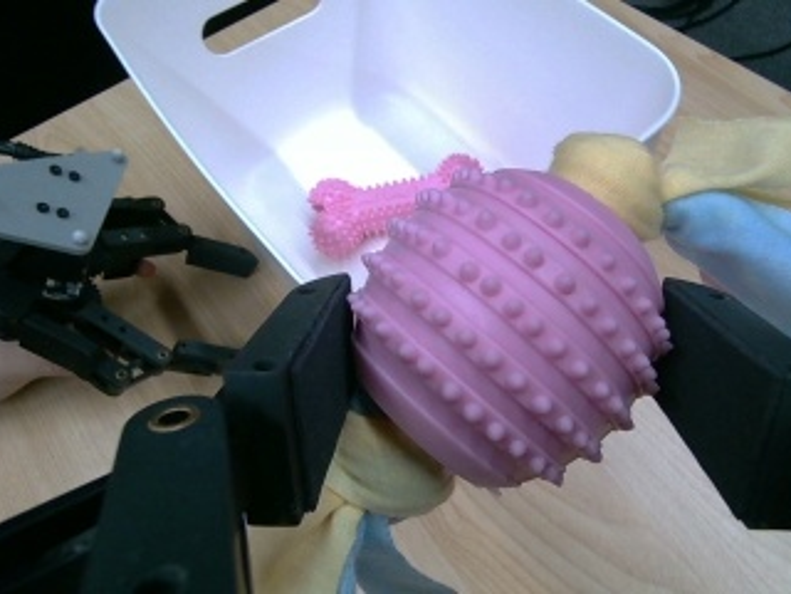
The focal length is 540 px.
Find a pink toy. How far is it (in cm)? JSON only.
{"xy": [510, 340], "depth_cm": 7.9}
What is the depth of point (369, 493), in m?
0.088
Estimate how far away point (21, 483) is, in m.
0.299
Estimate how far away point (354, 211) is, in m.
0.339
